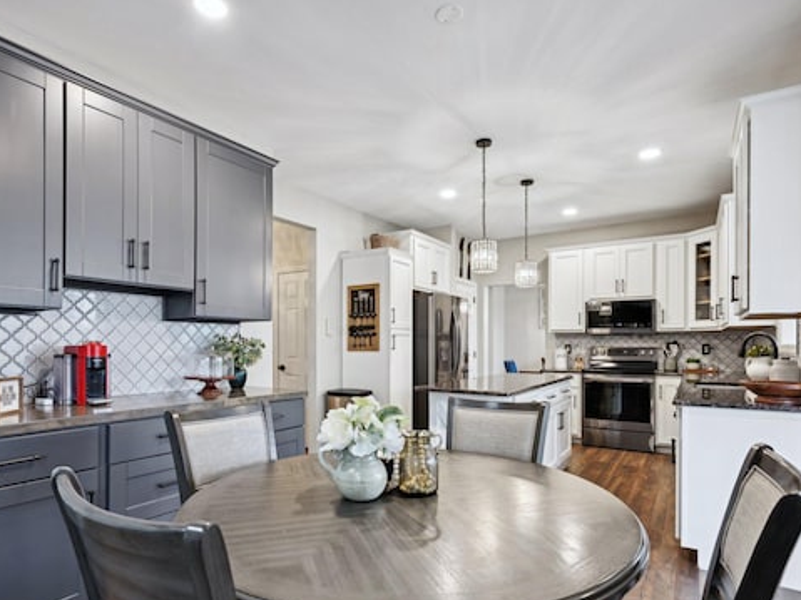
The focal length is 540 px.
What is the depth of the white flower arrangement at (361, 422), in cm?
134.5
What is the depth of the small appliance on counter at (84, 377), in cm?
256.2
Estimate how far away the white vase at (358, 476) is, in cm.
137.4
